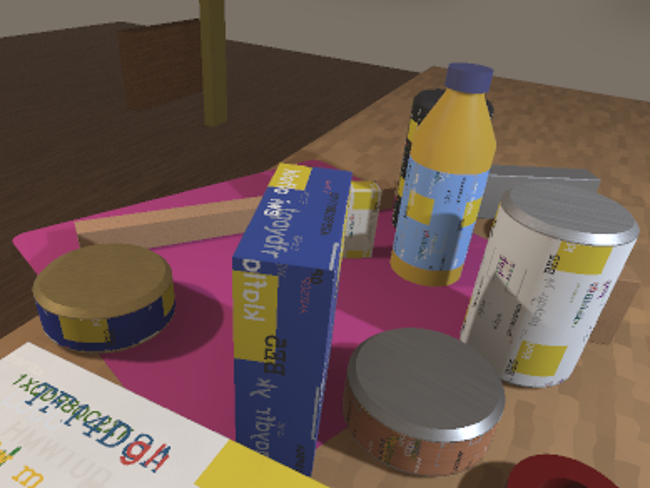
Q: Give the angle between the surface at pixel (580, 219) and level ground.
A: Around 0 deg.
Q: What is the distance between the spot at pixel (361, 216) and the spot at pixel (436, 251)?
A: Around 67 mm.
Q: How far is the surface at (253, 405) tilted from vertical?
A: Around 0 deg.
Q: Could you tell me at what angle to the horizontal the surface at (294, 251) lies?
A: Around 0 deg.
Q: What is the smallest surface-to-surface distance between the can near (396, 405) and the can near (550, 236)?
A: Around 20 mm.
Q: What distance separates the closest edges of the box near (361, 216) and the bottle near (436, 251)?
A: Around 16 mm.
